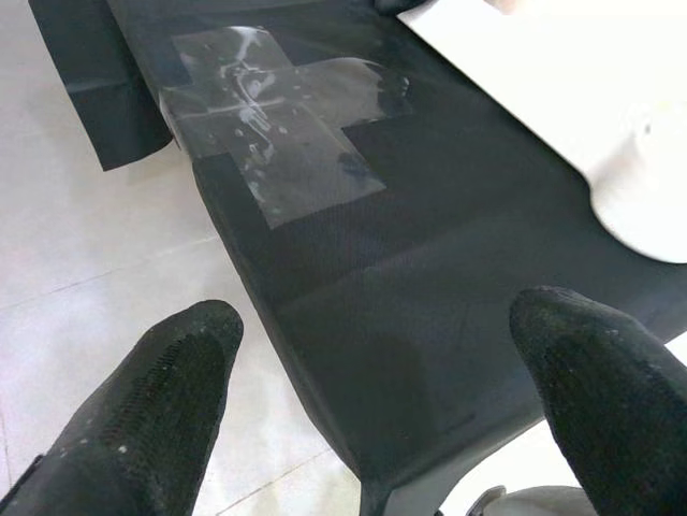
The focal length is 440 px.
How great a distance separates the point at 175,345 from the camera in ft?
0.255

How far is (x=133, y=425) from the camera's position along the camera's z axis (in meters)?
0.062

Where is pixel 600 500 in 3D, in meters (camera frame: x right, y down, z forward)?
(0.040, 0.040, 0.073)

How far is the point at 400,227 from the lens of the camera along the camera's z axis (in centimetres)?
22.5

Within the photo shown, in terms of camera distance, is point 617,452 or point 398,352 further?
point 398,352

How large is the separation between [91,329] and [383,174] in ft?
2.716

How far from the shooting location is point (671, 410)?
62mm

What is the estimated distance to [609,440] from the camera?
0.068m

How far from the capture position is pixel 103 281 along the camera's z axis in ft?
3.023

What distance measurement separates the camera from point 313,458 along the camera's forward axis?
76.5cm

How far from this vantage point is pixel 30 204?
100.6 cm

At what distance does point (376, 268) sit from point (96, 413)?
15.5 centimetres

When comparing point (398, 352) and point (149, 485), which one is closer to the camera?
point (149, 485)

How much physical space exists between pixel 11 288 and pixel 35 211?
0.207 meters

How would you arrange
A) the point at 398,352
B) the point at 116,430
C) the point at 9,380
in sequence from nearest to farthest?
1. the point at 116,430
2. the point at 398,352
3. the point at 9,380

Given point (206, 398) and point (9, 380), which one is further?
point (9, 380)

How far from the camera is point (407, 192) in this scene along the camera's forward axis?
0.239m

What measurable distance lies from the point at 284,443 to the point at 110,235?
60.7 centimetres

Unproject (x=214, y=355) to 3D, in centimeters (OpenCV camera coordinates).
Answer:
(-2.7, 1.9, 8.7)

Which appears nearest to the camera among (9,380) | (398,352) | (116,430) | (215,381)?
(116,430)

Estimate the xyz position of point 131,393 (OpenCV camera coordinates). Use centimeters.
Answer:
(-3.3, 2.0, 6.6)

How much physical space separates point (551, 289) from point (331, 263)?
124mm
